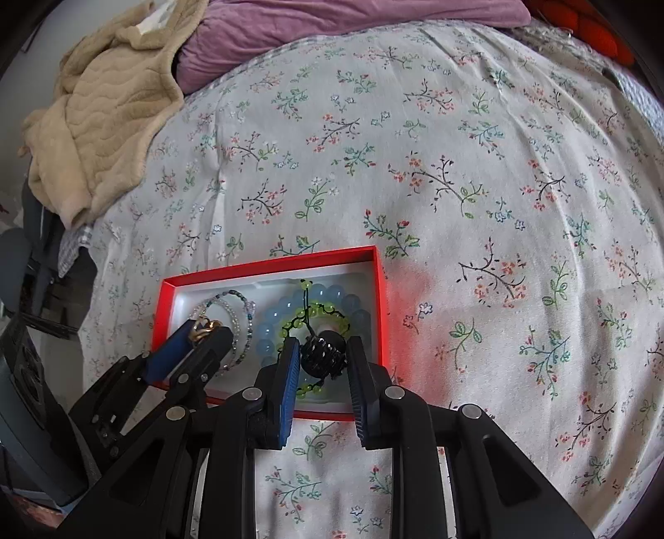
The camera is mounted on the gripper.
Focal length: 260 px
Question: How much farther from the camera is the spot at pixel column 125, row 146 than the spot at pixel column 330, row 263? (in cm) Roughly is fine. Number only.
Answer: 25

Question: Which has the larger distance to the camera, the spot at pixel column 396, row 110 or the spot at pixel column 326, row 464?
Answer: spot at pixel column 396, row 110

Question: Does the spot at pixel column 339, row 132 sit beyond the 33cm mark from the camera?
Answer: no

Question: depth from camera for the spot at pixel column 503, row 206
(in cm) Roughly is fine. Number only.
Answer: 16

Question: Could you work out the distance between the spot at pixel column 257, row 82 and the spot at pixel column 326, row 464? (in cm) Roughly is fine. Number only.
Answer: 45

